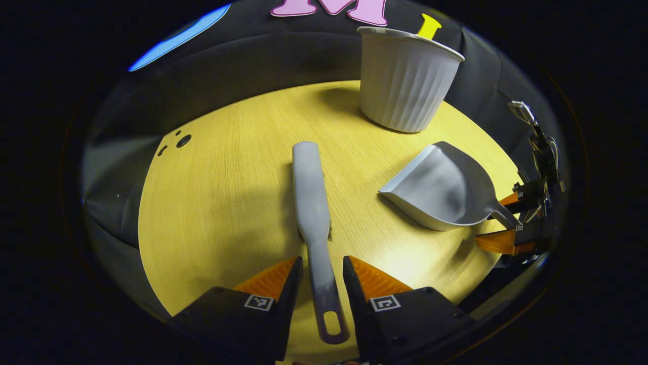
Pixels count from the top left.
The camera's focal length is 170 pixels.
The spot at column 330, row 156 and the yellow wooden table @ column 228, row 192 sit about 175 millimeters from each other.
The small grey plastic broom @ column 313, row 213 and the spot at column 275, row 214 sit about 75 millimeters from each other.
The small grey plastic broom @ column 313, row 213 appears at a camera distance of 151 millimeters.
